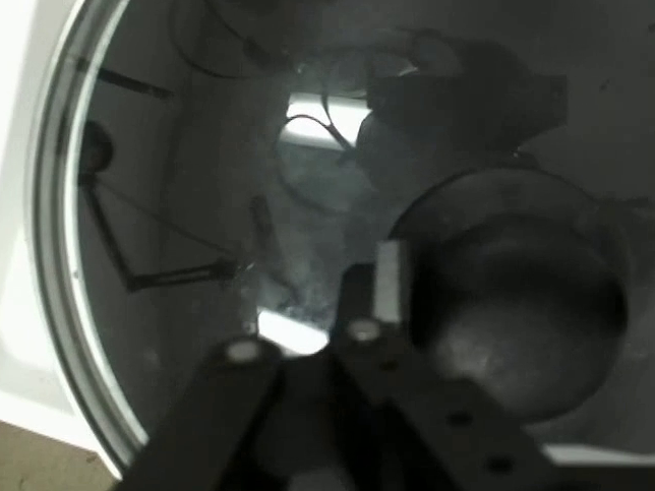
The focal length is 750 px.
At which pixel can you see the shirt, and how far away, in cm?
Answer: Shirt not found
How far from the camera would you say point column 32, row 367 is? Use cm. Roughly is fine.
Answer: 36
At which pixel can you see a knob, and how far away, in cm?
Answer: column 520, row 322, 15 cm
